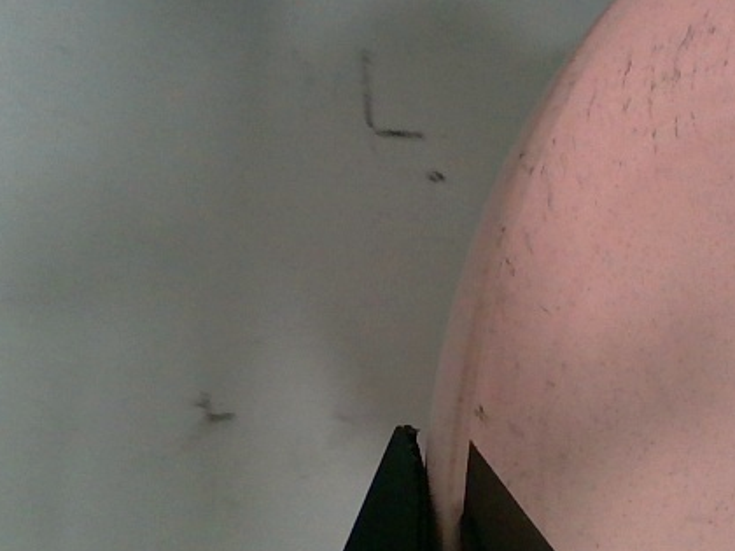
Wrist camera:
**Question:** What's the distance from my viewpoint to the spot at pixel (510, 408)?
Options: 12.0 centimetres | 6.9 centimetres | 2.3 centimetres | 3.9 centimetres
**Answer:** 12.0 centimetres

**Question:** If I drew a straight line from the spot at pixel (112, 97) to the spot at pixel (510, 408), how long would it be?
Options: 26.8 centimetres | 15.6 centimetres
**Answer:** 15.6 centimetres

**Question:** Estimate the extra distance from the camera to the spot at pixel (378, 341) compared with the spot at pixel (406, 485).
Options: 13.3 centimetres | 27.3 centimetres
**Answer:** 13.3 centimetres

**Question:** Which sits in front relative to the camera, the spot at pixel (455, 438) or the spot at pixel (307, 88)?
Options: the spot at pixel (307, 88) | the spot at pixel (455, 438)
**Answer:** the spot at pixel (455, 438)

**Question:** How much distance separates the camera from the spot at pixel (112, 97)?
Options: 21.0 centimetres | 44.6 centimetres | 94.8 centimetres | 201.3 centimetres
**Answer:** 21.0 centimetres

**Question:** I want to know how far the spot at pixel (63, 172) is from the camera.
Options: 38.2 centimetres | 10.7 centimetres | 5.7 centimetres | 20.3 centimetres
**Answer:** 20.3 centimetres

